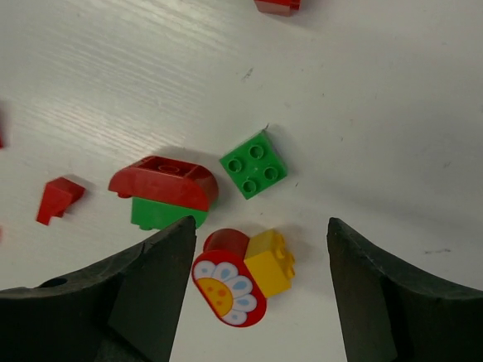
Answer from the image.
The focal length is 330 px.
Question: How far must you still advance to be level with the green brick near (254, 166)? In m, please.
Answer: 0.058 m

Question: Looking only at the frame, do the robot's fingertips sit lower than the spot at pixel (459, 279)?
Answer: no

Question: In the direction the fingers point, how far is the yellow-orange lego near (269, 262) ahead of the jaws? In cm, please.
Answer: 1.4 cm

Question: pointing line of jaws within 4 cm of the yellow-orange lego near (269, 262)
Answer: no

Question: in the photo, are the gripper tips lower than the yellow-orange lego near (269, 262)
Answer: no

